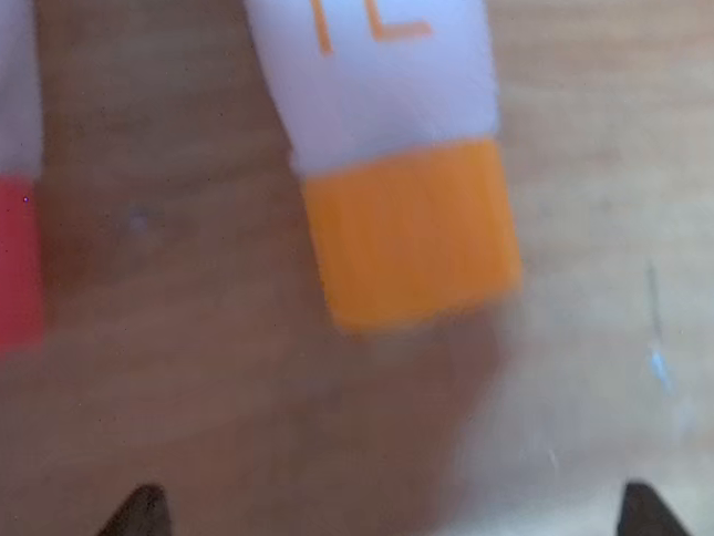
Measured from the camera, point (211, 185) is 11.5cm away.
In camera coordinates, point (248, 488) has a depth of 12.0cm.
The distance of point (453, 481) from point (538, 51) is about 6.7cm.
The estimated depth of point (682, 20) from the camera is 12.7cm.
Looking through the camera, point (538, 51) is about 12.3cm away.
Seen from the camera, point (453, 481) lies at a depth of 12.6cm.
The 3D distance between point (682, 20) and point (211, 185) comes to 8.7cm.
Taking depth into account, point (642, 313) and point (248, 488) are 7.0cm apart.
